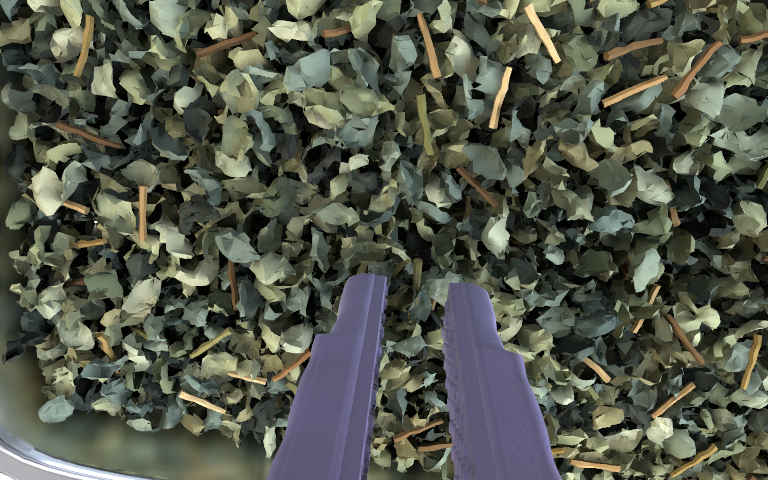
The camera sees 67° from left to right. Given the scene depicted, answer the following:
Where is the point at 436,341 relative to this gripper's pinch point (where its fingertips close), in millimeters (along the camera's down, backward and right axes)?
(12, -12, 7)

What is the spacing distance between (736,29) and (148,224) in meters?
0.19

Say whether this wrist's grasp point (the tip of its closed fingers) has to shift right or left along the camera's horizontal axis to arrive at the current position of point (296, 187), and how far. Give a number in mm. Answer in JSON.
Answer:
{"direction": "left", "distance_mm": 37}

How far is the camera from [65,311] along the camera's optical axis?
186 millimetres

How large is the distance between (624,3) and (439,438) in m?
0.16

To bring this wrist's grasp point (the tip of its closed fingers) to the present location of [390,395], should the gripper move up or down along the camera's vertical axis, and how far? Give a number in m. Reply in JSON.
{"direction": "down", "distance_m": 0.035}

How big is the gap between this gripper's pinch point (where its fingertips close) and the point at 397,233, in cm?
3.6

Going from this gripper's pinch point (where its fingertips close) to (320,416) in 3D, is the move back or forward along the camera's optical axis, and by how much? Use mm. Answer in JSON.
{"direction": "back", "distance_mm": 66}

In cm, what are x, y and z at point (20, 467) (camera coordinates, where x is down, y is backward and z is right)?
(7.7, -19.6, -12.2)

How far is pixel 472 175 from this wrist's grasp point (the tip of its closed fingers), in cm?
4.8

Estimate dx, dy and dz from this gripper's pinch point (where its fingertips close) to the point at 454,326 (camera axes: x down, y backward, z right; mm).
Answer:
(2, 27, 8)

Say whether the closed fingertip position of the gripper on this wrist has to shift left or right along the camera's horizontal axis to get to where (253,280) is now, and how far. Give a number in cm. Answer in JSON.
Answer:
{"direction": "left", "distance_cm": 5.3}

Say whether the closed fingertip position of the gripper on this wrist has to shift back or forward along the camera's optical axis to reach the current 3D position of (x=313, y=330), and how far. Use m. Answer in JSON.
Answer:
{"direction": "forward", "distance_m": 0.027}

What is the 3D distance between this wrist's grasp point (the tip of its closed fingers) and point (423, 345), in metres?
0.02

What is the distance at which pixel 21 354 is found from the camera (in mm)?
195

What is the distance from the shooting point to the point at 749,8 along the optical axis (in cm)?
15.7

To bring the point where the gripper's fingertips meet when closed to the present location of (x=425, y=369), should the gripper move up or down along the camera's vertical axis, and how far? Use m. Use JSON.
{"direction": "down", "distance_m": 0.025}

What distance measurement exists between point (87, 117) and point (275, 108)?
0.187 feet

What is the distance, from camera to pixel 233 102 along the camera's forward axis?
0.17 meters

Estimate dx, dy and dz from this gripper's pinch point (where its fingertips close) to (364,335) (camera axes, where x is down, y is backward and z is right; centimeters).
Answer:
(0.3, 3.7, -1.3)
